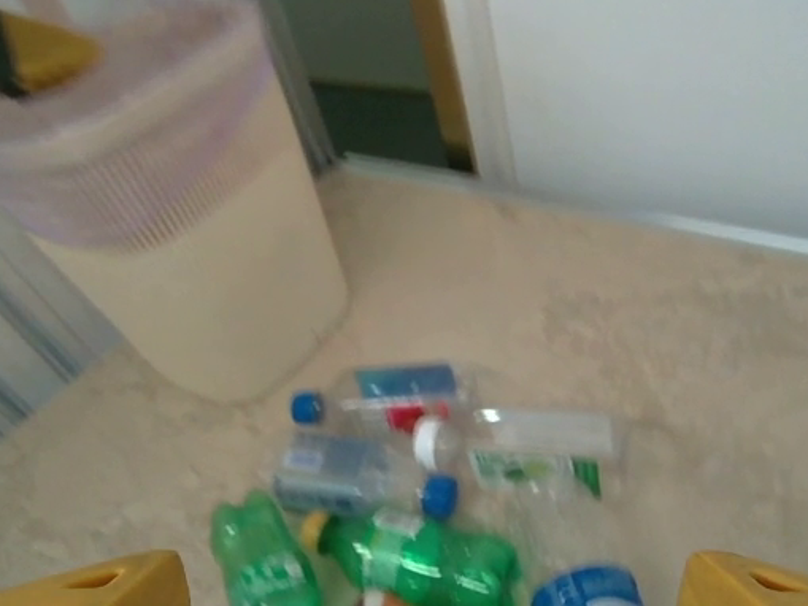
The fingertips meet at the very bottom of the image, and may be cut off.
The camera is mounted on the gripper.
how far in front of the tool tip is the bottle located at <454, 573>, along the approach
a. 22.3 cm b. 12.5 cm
a
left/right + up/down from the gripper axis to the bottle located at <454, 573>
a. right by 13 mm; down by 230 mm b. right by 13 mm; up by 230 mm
a
